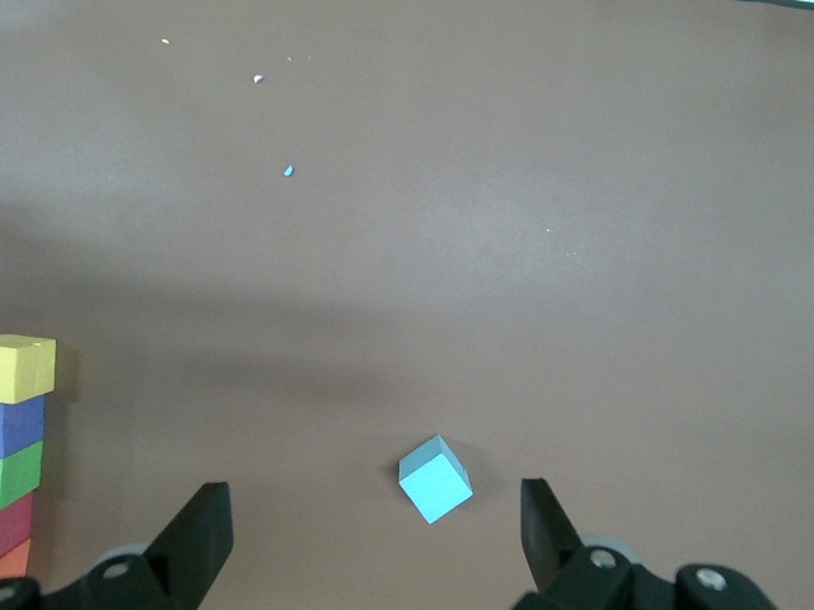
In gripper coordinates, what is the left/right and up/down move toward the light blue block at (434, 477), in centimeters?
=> It's 4.0 cm to the right and 16.4 cm down in the gripper's frame.
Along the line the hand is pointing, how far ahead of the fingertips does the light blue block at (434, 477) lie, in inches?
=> Roughly 13.6 in.
